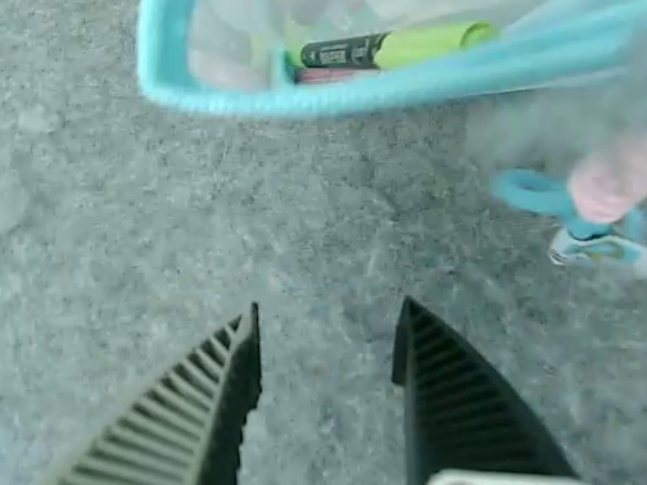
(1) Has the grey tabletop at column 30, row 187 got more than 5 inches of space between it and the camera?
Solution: Yes.
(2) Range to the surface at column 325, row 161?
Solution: Approximately 10.9 inches.
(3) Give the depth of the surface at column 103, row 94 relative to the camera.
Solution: Approximately 12.0 inches.
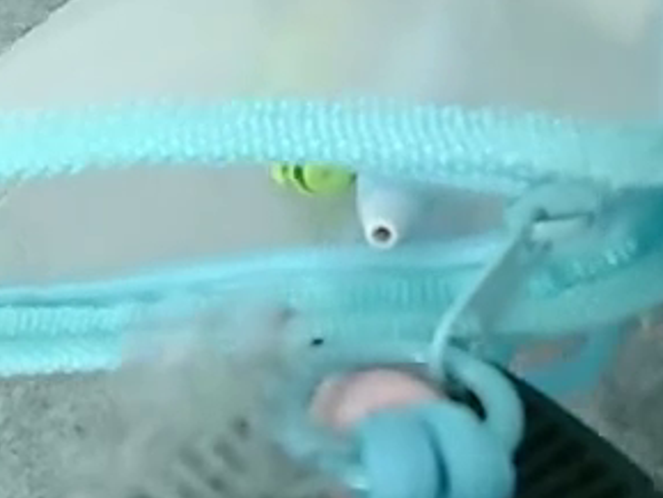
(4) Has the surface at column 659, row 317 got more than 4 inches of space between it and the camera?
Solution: Yes.
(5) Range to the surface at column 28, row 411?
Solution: Approximately 11.0 inches.
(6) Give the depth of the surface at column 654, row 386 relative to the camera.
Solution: Approximately 8.9 inches.
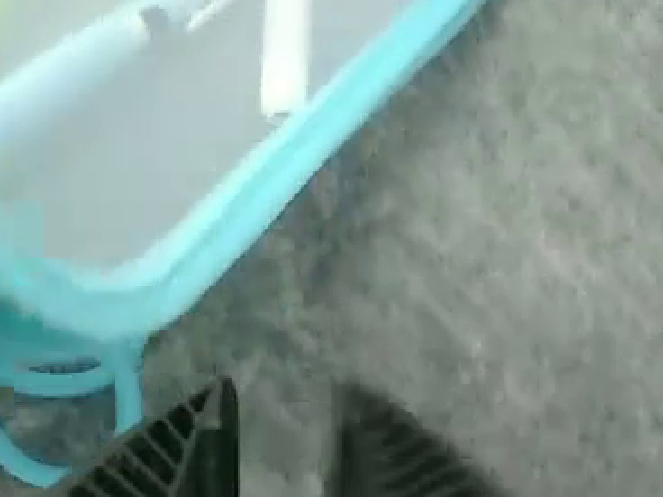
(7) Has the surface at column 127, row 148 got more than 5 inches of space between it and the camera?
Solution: Yes.
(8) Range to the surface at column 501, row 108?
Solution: Approximately 9.9 inches.
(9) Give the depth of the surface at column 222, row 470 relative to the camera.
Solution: Approximately 4.9 inches.
